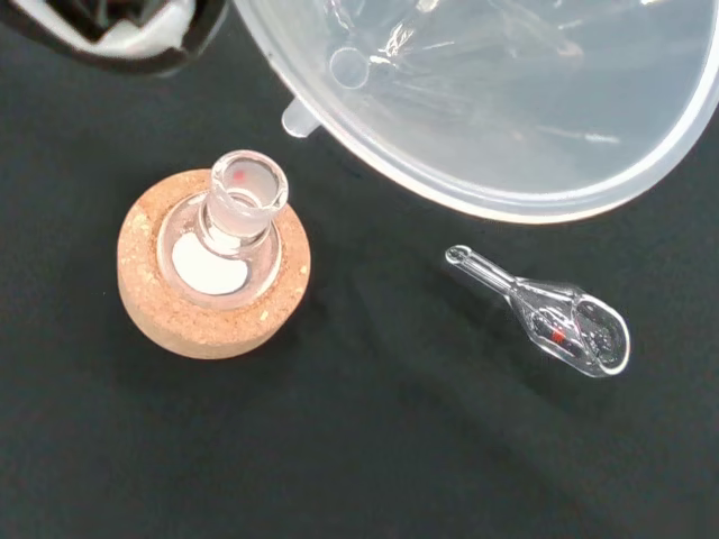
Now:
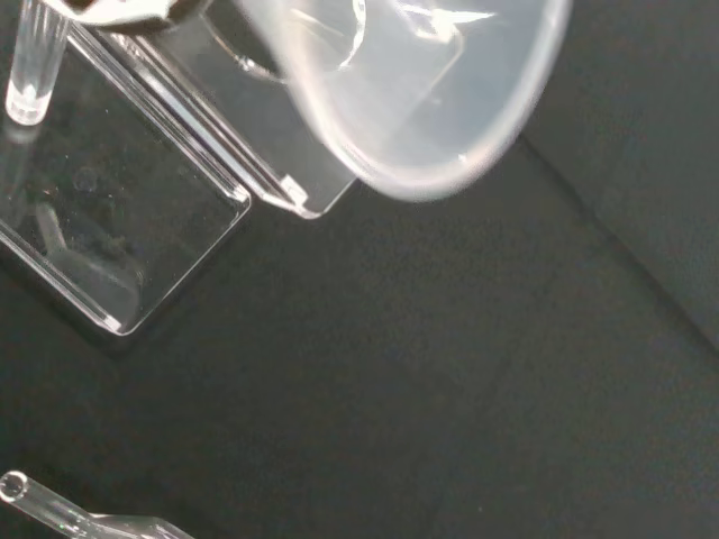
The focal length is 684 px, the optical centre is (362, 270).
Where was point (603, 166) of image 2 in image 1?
out of view
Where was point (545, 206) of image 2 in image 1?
out of view
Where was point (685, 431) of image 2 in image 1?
out of view
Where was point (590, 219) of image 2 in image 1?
out of view
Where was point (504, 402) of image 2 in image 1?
out of view
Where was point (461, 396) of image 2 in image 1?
out of view
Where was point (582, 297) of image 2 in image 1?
out of view
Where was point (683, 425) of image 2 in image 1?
out of view
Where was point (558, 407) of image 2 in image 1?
out of view
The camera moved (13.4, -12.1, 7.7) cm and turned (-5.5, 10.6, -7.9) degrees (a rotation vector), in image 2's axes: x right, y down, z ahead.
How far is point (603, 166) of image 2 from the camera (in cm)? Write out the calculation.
Match in image 1: out of view, so can't triangulate
Depth by eye ≈ 51.0 cm
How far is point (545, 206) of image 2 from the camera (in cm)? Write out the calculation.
Match in image 1: out of view, so can't triangulate
Depth by eye ≈ 47.1 cm
